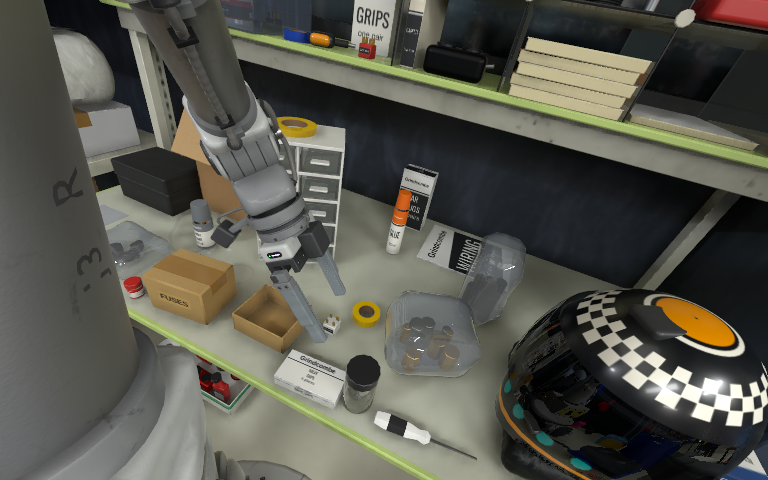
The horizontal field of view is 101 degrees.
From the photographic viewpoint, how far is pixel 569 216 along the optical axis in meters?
0.976

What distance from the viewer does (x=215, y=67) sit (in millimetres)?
203

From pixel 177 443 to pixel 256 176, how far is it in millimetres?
276

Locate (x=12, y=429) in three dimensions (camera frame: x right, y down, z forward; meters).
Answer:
(-0.078, 0.040, 0.066)

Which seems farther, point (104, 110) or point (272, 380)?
point (104, 110)

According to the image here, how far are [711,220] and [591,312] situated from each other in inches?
25.23

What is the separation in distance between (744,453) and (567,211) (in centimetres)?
70.3

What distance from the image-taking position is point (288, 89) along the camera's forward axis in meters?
1.137

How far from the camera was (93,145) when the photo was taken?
987mm

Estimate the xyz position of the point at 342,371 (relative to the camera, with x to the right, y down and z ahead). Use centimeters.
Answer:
(-7.7, 24.4, 58.6)

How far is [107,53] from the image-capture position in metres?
1.393

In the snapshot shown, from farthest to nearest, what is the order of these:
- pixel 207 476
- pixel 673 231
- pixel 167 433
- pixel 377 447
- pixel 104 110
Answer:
pixel 104 110 → pixel 673 231 → pixel 377 447 → pixel 207 476 → pixel 167 433

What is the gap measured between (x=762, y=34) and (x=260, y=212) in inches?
27.92

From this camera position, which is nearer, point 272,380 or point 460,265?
point 272,380

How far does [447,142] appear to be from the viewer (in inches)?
39.80

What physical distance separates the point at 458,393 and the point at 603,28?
92.7cm

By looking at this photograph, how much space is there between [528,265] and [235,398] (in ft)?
3.822

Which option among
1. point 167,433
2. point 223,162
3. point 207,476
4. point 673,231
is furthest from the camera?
point 673,231

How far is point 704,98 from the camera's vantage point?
0.771 m

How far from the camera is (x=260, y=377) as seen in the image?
0.577 m

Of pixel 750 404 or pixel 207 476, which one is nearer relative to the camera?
pixel 207 476

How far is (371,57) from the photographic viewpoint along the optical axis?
665 millimetres

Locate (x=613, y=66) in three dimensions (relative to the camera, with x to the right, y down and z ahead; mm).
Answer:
(364, -275, 501)
